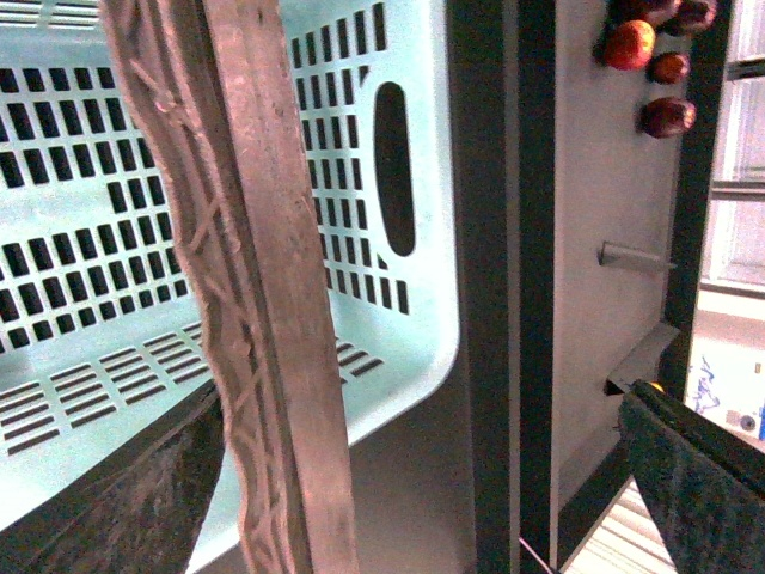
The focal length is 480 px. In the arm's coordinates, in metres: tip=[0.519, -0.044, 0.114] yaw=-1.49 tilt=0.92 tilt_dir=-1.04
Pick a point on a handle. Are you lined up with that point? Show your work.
Handle: at (257, 299)
Going straight down, the gripper lands at: (9, 262)
Error right in the image ≈ -0.026 m (as if seen from straight overhead; perspective puts the point's pixel right of the landing spot)
Error up in the image ≈ 0.021 m (as if seen from straight overhead; perspective puts the point's pixel below the landing spot)
Image right, in the arm's axes = (cos(yaw), sin(yaw)) = (cos(-1.49), sin(-1.49)) = (0.081, -0.997)
Image up, in the arm's axes = (-sin(yaw), cos(yaw)) = (0.997, 0.081)
Move = error right × image right + error up × image up = -0.026 × (0.081, -0.997) + 0.021 × (0.997, 0.081) = (0.019, 0.028) m
Target = tip + move = (0.519, -0.044) + (0.019, 0.028) = (0.538, -0.016) m
Length of the move = √(0.019² + 0.028²) = 0.034 m
Lined up (within 0.02 m)? 0.034 ≥ 0.02, so no
